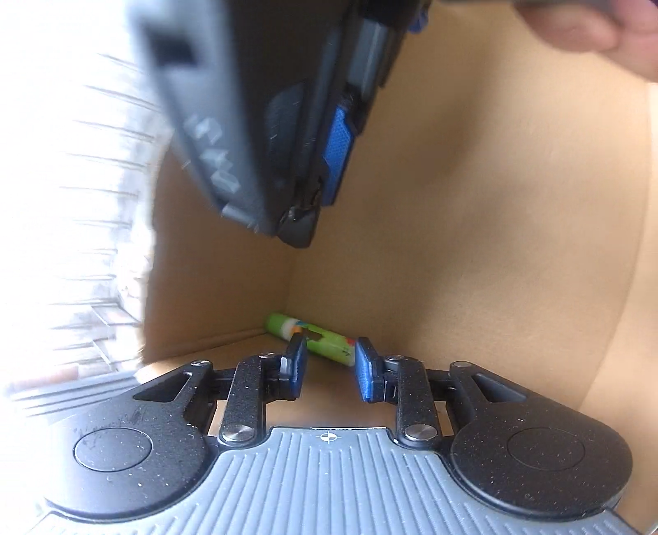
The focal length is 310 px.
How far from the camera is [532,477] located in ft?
0.137

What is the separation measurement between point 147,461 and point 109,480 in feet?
0.033

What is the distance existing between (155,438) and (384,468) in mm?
50

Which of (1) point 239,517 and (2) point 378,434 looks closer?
(1) point 239,517

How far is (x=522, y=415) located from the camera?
0.206ft

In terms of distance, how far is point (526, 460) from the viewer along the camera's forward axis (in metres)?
0.047

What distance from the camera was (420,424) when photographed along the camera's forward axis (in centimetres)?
6.6

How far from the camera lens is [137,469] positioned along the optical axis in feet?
0.142

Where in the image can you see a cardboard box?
(472, 246)

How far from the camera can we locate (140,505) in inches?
1.37

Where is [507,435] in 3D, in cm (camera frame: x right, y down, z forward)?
(4.1, 3.8, 5.6)

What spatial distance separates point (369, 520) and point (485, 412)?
4.3cm

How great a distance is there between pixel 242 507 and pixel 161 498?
0.050 ft

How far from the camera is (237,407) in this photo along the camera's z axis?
0.072 metres

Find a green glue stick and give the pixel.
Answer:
(316, 338)

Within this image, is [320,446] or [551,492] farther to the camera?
[320,446]

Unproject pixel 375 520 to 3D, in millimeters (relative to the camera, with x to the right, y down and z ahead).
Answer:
(7, 42, 39)

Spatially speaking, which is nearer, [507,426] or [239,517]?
[239,517]

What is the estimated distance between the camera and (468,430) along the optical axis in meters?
0.061
